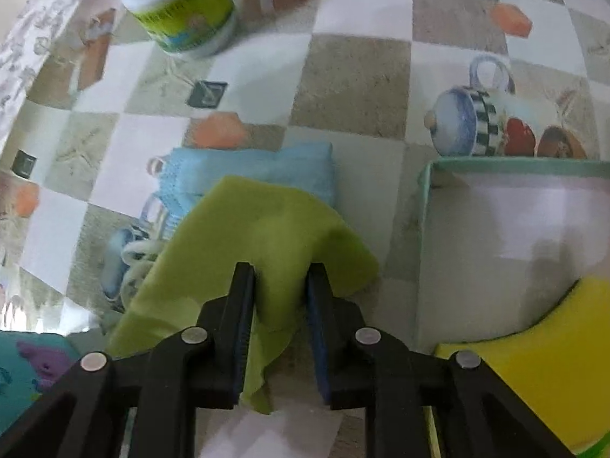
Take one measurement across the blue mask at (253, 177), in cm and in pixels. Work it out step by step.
Actual size: about 9.0 cm
Opposite edges: (157, 190), (333, 167)
Size in the image = sqrt((333 - 157)^2 + (190 - 167)^2) = 177 px
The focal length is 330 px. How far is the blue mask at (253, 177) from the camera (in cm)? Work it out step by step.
Distance from the camera = focal length * actual size / size in the image = 330 * 9.0 / 177 = 16.8 cm
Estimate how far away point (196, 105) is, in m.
0.20
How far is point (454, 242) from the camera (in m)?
0.13
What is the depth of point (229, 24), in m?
0.20
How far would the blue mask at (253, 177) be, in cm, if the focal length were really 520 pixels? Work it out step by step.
Distance from the camera = focal length * actual size / size in the image = 520 * 9.0 / 177 = 26.4 cm
